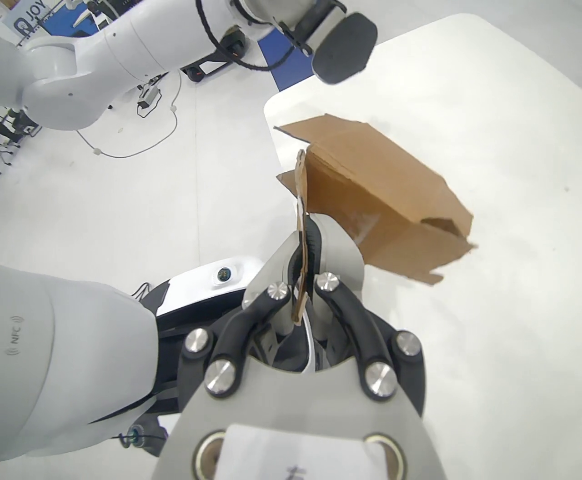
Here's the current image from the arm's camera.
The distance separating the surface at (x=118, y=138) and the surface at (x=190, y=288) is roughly 2212 millimeters.
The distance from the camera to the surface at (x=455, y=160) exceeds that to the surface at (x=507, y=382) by 130 millimeters.
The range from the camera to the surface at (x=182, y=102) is 1997 millimeters.
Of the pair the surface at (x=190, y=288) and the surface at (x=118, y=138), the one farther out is the surface at (x=118, y=138).
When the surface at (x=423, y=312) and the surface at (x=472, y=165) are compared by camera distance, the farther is the surface at (x=472, y=165).
